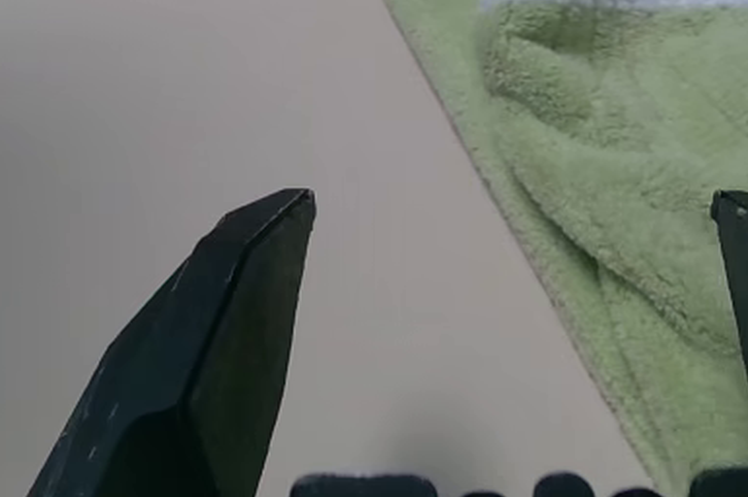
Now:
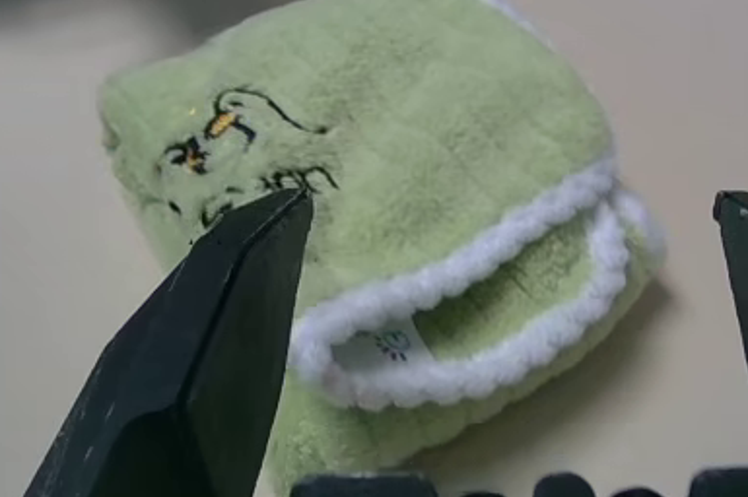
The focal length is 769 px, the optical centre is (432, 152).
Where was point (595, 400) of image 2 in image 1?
out of view
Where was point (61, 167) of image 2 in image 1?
[246, 1]
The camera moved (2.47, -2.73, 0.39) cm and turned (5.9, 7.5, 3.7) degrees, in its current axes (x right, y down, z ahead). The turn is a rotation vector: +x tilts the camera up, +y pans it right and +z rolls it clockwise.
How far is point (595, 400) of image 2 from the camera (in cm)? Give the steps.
In image 1: out of view, so can't triangulate
Estimated depth ≈ 20.6 cm
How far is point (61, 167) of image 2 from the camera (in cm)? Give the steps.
In image 1: (246, 1)
Lens distortion: small
Corrected for the turn = (246, 1) rotated by (-5.9, -7.5, -3.7) degrees = (132, 93)
Disparity in y = 93 − 167 = -74 px
Pixels from centre = 93 − 152 = -59 px
Depth = (focal length × move down − pixels from centre × move ahead) ÷ disparity = (769 × (-2.73) − (-59) × 0.39) ÷ (-74) = (-2099.37 − (-23.01)) ÷ (-74) = -2076.36 ÷ (-74) = 28.1 cm
